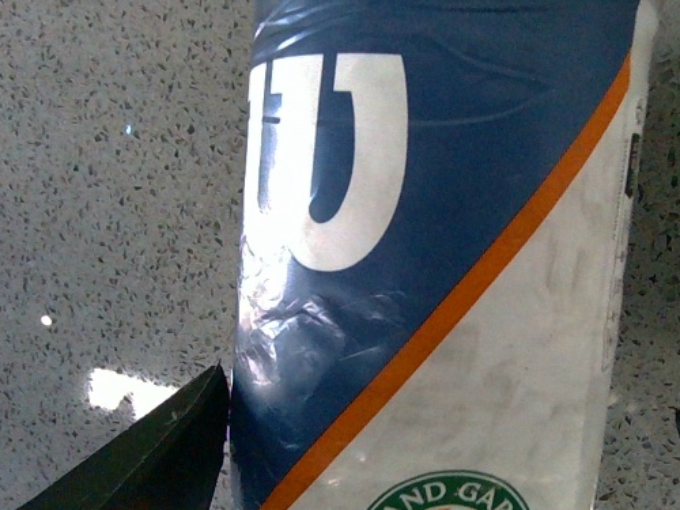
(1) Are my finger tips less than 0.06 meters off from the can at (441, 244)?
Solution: Yes.
